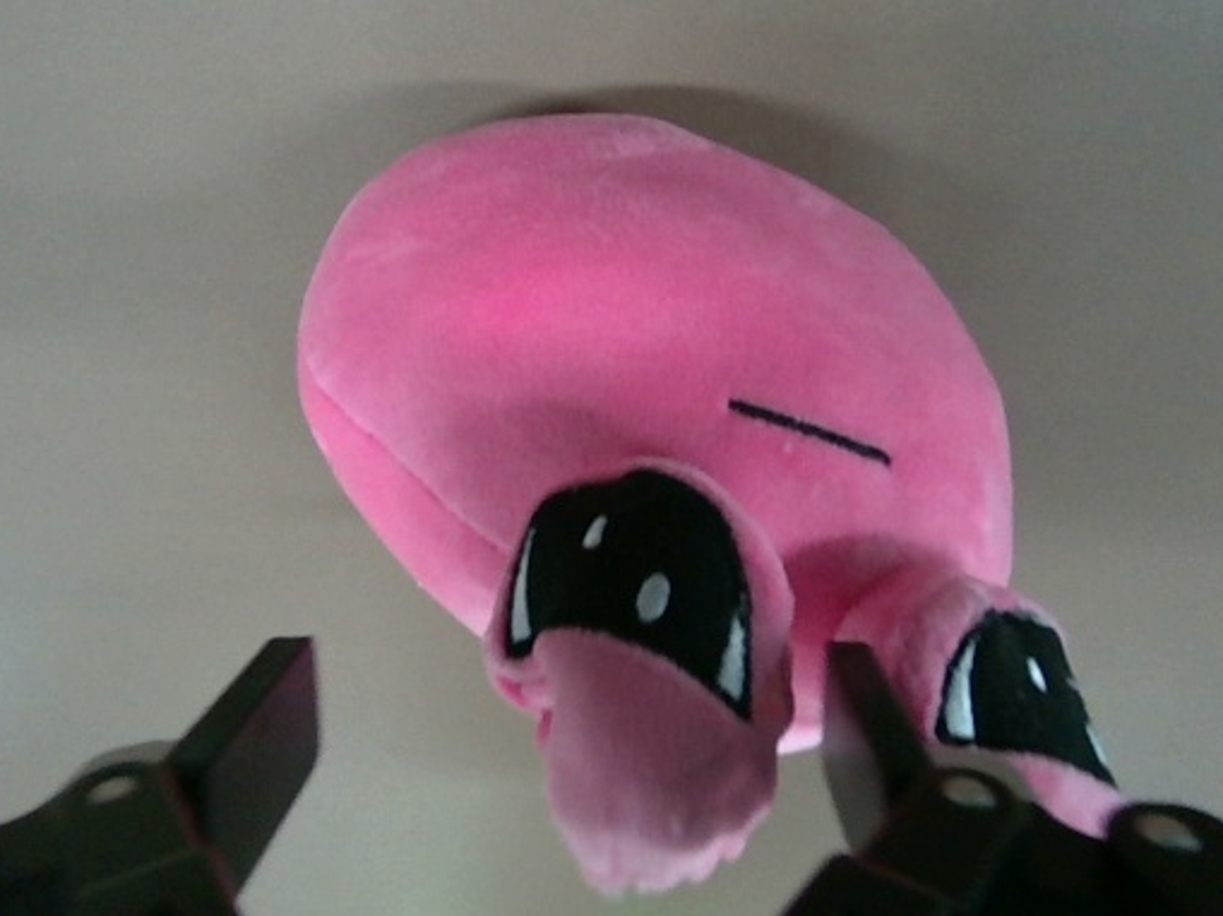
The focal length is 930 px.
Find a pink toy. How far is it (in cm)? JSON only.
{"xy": [654, 409], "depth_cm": 17.1}
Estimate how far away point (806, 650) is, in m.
0.17
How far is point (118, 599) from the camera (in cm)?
37.0
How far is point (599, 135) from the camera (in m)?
0.22
